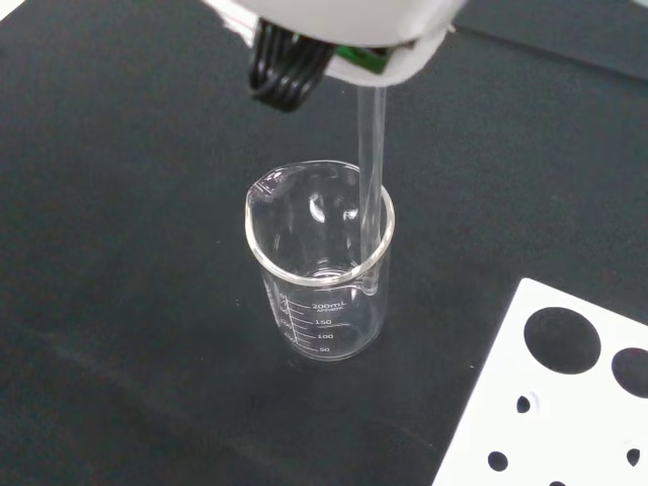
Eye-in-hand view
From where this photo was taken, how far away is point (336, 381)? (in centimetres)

33.9 centimetres.

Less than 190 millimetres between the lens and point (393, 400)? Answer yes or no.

No.

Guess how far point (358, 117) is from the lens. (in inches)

17.4 inches.

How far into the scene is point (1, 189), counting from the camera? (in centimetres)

42.4 centimetres.

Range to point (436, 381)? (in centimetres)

33.7 centimetres.

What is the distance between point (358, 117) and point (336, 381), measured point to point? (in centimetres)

19.5 centimetres.

